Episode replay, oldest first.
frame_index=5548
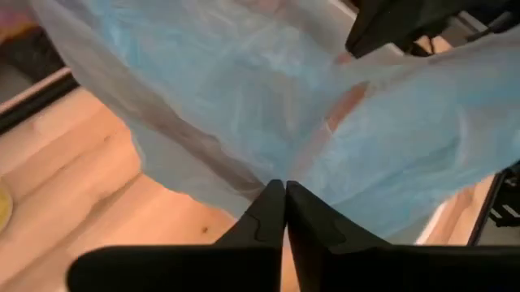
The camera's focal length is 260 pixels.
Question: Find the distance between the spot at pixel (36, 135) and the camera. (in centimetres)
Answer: About 40.1 cm

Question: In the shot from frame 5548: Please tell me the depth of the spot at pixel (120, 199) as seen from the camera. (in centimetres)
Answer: About 40.0 cm

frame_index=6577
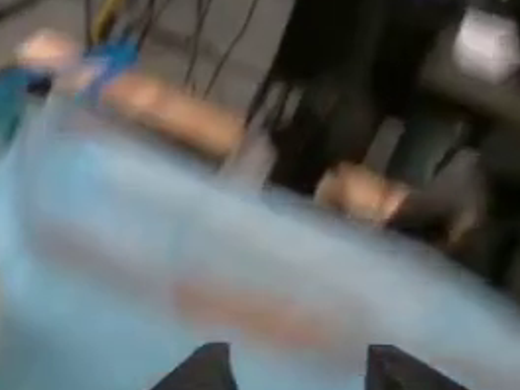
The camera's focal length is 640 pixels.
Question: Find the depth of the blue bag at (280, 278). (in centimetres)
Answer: About 26.4 cm

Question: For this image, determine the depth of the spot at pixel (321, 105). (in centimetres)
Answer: About 66.3 cm

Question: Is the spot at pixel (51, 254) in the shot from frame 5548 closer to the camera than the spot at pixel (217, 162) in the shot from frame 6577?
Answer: Yes

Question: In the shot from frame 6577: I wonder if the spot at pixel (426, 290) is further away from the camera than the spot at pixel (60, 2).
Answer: No

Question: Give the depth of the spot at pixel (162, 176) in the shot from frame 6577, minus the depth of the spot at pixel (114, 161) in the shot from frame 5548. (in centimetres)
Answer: -14.9 cm

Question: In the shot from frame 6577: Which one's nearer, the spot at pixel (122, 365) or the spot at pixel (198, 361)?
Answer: The spot at pixel (198, 361)

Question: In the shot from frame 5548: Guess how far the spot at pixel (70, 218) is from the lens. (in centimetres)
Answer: About 37.6 cm

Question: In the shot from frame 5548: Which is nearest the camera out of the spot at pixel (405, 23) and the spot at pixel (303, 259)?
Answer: The spot at pixel (303, 259)

